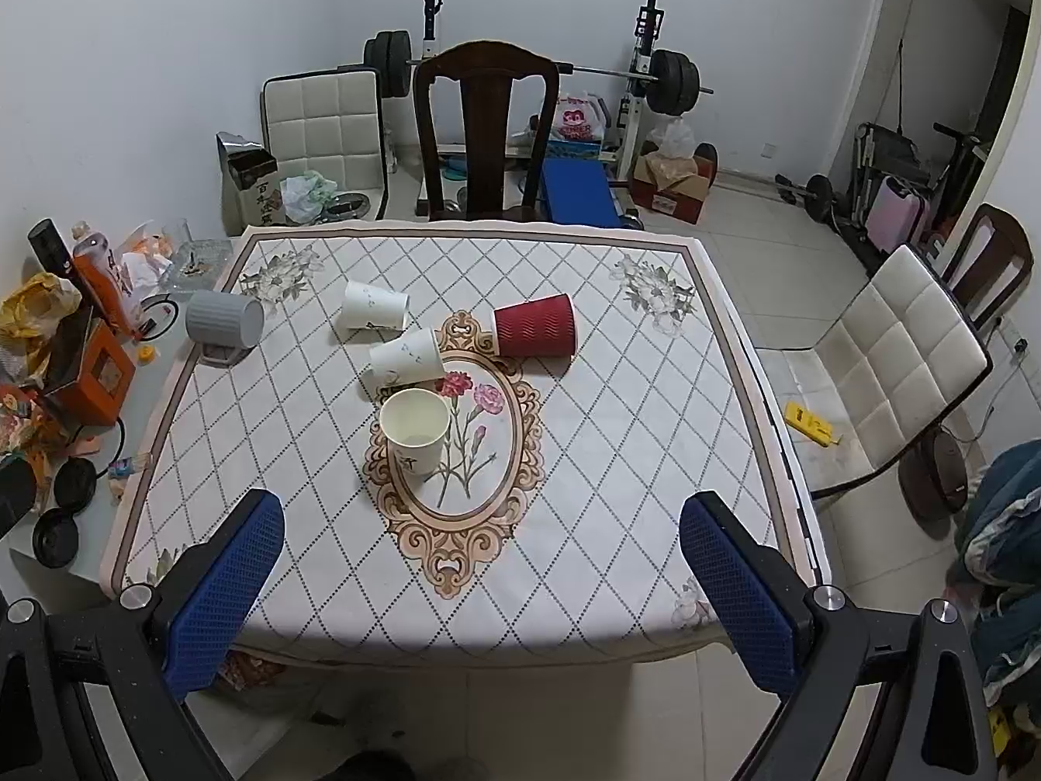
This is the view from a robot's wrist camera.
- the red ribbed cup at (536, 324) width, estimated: 4.1 inches
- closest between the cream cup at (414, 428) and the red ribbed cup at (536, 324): the cream cup
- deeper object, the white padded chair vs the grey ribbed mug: the white padded chair
